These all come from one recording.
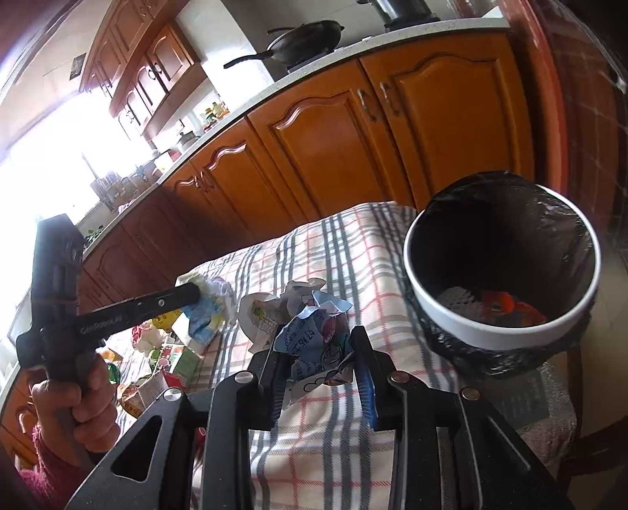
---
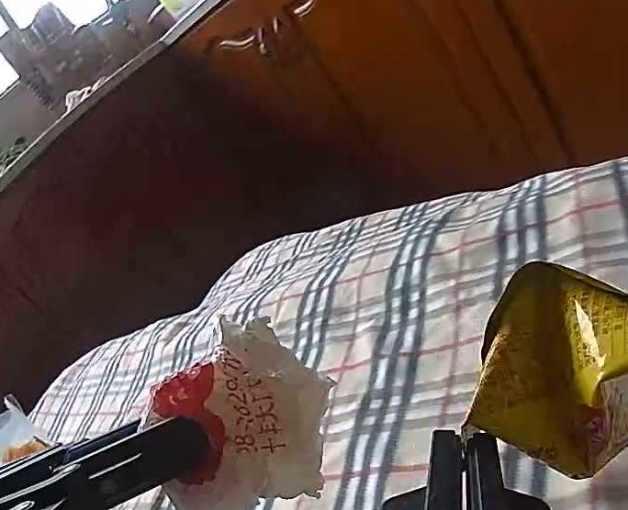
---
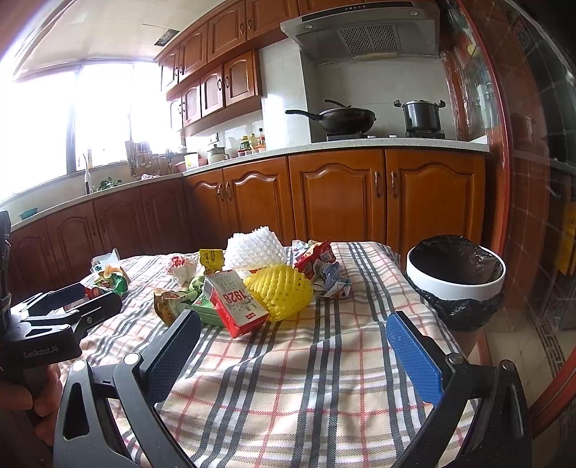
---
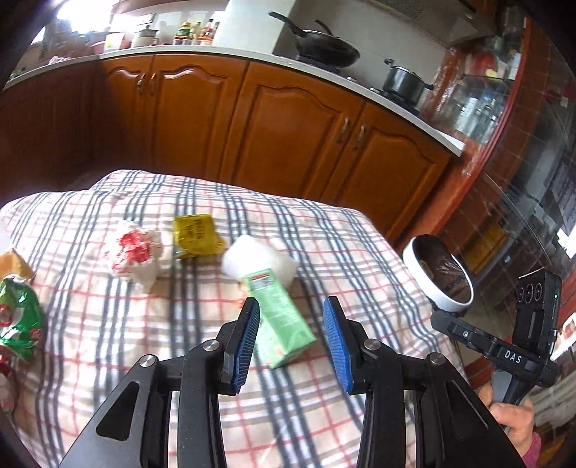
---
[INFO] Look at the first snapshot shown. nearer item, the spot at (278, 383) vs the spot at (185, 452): spot at (185, 452)
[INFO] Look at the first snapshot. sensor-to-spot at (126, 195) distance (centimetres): 123.2
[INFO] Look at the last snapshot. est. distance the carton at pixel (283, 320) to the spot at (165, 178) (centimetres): 49.2
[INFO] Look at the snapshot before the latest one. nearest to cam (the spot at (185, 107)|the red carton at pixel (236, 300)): red carton at pixel (236, 300)
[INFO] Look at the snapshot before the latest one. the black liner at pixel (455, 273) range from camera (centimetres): 37.3
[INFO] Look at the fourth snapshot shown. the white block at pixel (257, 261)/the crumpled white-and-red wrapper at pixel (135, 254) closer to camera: crumpled white-and-red wrapper
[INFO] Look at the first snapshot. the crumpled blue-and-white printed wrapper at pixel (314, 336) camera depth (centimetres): 10.1
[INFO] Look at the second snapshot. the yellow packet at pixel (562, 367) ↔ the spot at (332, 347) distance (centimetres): 23.3
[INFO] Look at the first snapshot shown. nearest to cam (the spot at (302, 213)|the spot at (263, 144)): spot at (263, 144)
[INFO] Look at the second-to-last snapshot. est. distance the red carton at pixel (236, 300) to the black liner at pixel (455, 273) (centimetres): 43.0
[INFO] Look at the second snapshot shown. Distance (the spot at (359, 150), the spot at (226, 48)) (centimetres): 39.8
